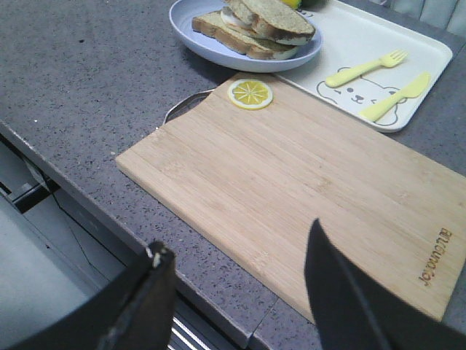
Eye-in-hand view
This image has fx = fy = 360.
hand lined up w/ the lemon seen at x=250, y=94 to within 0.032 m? Yes
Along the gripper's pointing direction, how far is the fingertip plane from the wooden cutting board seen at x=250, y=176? Still 0.251 m.
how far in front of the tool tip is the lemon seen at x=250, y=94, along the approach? 0.362 m from the fingertips.
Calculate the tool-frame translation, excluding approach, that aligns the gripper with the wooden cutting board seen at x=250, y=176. Move 0.015 m to the right and 0.071 m down.
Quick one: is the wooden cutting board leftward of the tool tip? No
